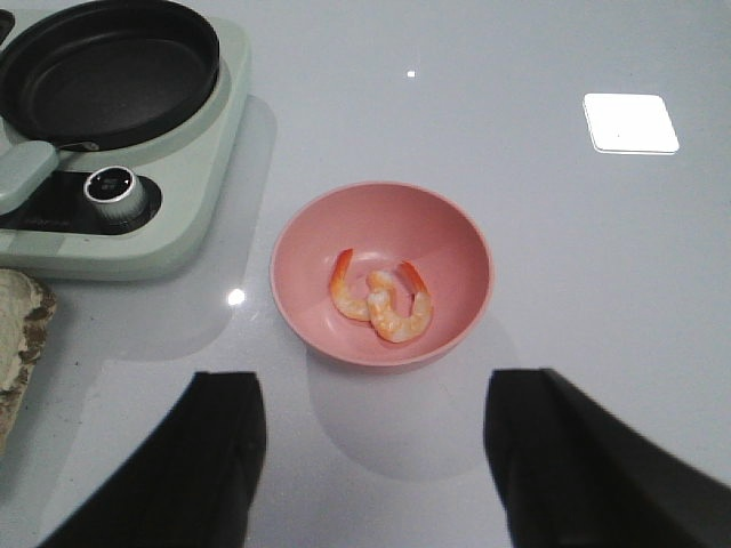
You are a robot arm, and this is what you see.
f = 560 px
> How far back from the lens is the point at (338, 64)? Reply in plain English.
The point at (338, 64) is at a depth of 54.6 cm.
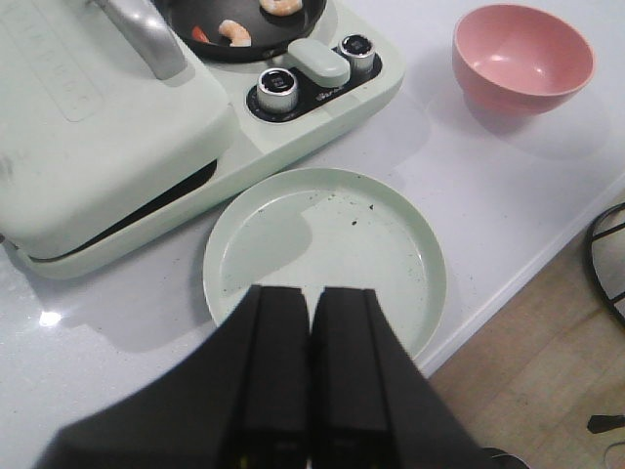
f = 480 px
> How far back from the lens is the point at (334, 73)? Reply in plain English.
The point at (334, 73) is at a depth of 36.6 cm.
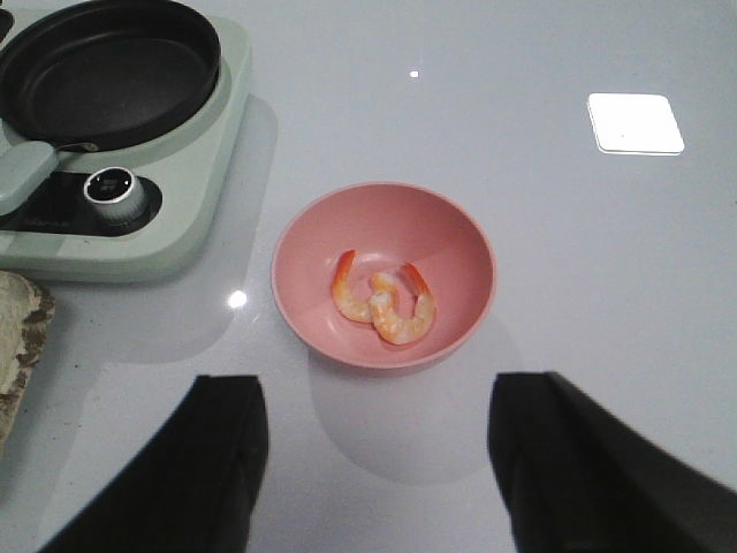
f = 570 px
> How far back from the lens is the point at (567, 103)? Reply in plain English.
The point at (567, 103) is at a depth of 51.0 cm.
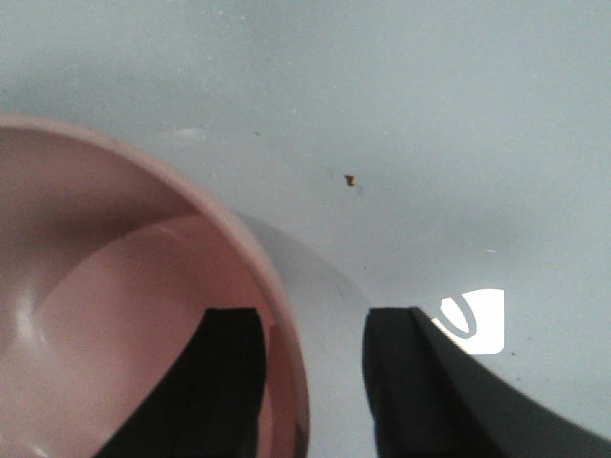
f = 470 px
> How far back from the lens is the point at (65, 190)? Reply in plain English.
The point at (65, 190) is at a depth of 14.4 cm.
